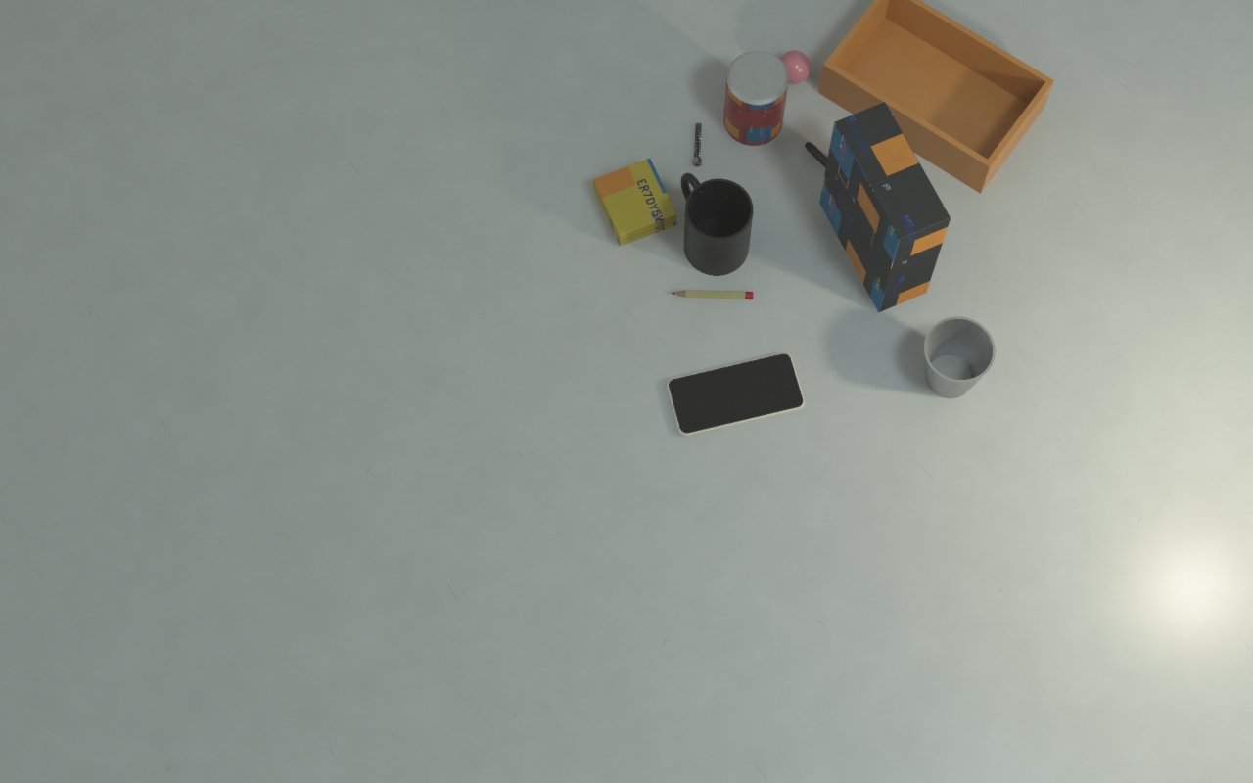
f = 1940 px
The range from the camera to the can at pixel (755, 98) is 2.29 m.
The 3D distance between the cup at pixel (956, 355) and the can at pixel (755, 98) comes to 0.39 m.
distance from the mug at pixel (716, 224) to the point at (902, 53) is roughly 0.34 m
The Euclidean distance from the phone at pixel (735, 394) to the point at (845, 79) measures 0.42 m.
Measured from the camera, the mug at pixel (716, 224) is 2.35 m away.
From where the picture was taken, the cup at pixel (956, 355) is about 2.28 m away.
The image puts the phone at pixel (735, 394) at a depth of 2.27 m.
